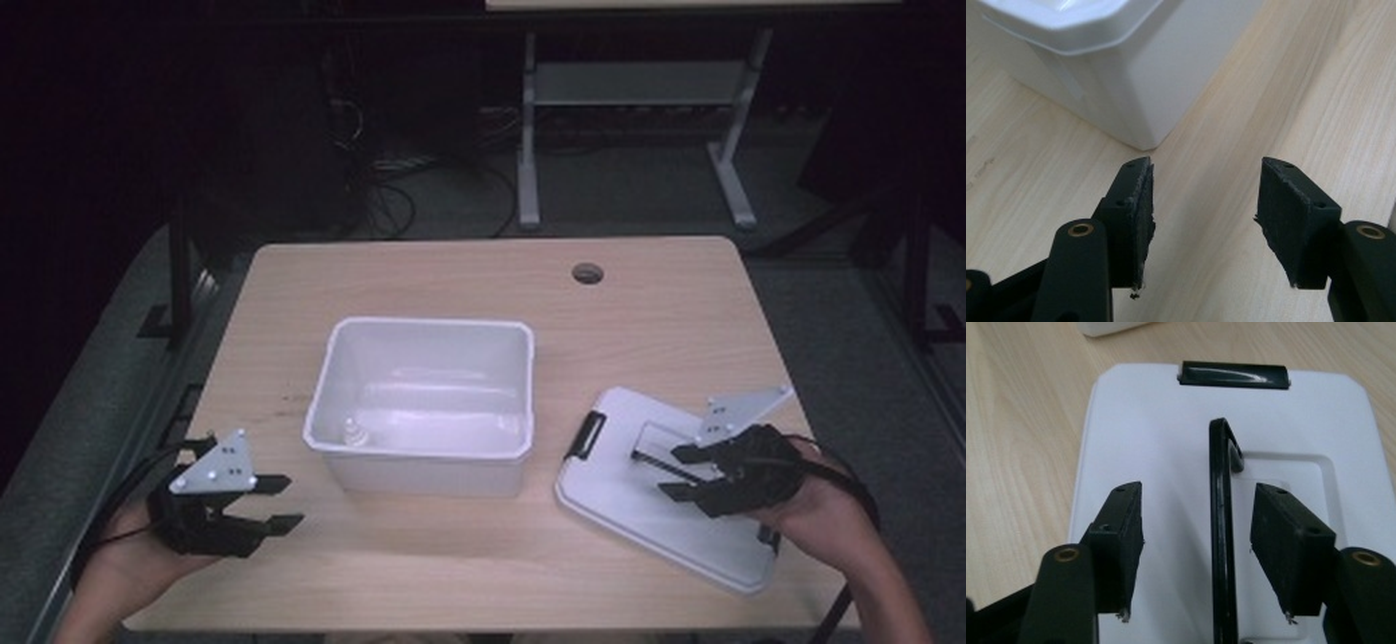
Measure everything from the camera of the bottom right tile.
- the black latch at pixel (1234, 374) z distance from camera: 18 cm
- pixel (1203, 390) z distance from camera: 18 cm
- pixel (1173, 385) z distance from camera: 18 cm
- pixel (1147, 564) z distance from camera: 15 cm
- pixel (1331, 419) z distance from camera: 18 cm
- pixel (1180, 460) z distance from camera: 17 cm
